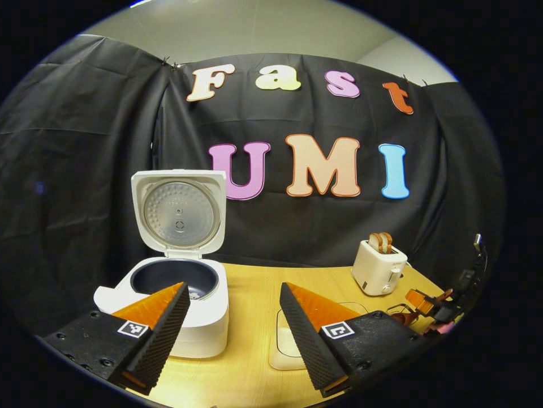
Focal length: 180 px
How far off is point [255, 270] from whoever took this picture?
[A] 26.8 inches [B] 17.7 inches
[A] 26.8 inches

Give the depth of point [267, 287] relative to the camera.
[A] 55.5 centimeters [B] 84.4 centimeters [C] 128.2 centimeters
[A] 55.5 centimeters

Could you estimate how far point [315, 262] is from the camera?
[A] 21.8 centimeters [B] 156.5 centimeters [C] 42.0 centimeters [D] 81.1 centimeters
[D] 81.1 centimeters

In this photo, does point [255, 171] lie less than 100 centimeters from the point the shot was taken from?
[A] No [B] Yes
[B] Yes

